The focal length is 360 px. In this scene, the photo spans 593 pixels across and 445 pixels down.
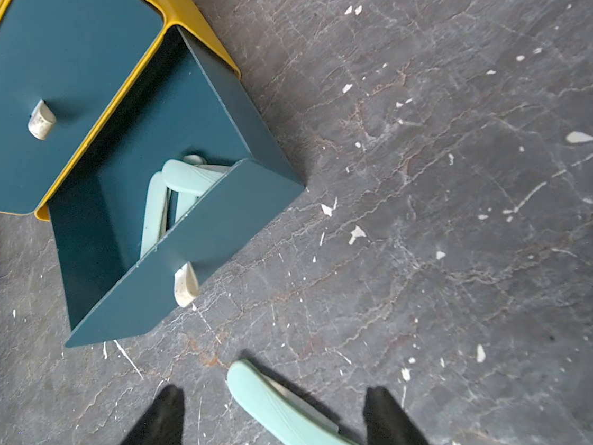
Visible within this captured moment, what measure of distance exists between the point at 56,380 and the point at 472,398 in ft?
1.228

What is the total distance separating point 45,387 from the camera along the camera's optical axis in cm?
36.3

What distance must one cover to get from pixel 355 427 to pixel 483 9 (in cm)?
22.5

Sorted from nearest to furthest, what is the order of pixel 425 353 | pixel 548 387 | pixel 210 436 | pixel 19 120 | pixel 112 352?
pixel 548 387 < pixel 425 353 < pixel 19 120 < pixel 210 436 < pixel 112 352

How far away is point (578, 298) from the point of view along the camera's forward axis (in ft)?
0.532

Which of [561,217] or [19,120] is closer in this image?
[561,217]

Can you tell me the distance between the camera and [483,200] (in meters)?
0.184

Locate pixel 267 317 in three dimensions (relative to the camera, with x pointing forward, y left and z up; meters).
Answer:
(0.239, 0.020, -0.058)

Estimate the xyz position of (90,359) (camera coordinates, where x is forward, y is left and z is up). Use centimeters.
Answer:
(33.0, 19.3, -11.8)

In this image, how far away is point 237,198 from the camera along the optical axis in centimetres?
20.4

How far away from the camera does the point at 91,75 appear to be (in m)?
0.212

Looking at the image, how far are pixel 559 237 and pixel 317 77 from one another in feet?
0.539

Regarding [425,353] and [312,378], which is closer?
[425,353]

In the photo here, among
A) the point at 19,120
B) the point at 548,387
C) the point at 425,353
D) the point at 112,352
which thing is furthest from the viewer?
the point at 112,352

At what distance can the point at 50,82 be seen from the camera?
203mm

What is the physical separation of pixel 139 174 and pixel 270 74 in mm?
151

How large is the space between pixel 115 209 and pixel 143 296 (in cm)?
12.9

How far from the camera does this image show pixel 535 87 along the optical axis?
0.179 metres

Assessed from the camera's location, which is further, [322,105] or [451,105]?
[322,105]

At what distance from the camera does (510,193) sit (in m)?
0.179

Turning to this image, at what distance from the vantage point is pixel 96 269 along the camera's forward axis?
0.287 m

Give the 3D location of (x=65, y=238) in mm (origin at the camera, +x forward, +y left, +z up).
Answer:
(280, 188, -12)

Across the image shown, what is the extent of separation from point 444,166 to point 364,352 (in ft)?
0.344
